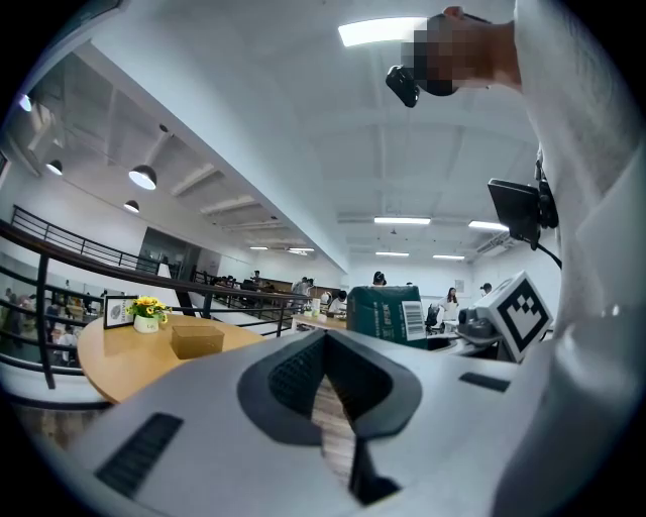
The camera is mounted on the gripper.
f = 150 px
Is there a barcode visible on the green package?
Yes, there is.
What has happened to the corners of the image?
They are darkened to black.
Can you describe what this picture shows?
A fisheye view from a gripper in a large white indoor space shows a green package, a round wooden table with yellow flowers and a cardboard box, a person up close with a blurred-out face, and people in the background.
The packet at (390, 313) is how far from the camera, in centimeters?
Approx. 15 centimeters
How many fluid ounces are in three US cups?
Three US cups contain 24 US fluid ounces.
